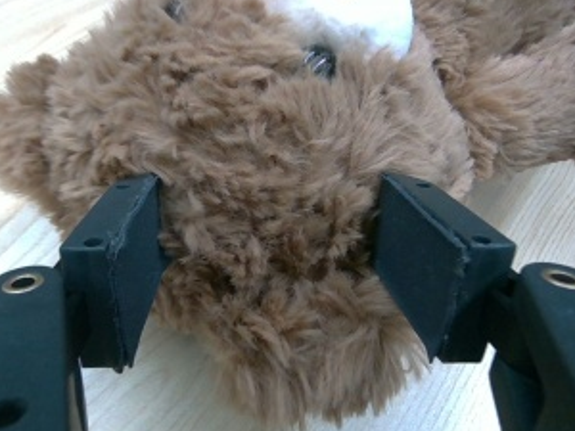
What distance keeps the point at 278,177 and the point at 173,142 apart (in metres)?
0.03

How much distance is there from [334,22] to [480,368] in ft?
0.47

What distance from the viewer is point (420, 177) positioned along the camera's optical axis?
11.5 centimetres

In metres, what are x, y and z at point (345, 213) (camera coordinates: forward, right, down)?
(0.104, 0.014, 0.000)

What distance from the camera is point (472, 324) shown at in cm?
8.3

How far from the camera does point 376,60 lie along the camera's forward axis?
107 millimetres

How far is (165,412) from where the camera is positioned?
0.474 ft

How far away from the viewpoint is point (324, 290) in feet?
0.34

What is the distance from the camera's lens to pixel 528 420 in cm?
6.7

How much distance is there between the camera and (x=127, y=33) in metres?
0.10

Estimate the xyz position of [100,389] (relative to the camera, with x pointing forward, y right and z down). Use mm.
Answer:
(146, -69, 64)

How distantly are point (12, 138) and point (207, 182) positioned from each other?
0.217ft

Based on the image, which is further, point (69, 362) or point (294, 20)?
point (294, 20)

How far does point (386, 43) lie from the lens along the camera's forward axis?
0.11m

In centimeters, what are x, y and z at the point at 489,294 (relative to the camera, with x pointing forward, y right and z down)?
(8.1, 3.7, 1.5)

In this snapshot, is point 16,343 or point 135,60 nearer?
point 16,343

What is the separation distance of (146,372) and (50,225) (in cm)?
8.6

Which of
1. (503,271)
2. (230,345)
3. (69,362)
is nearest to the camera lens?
(69,362)

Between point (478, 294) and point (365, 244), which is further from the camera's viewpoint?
point (365, 244)

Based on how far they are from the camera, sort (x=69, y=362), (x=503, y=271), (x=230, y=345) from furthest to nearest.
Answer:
(x=230, y=345)
(x=503, y=271)
(x=69, y=362)

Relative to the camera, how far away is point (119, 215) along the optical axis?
0.270 feet

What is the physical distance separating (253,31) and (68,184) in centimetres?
6.5

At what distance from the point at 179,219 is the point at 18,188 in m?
0.06
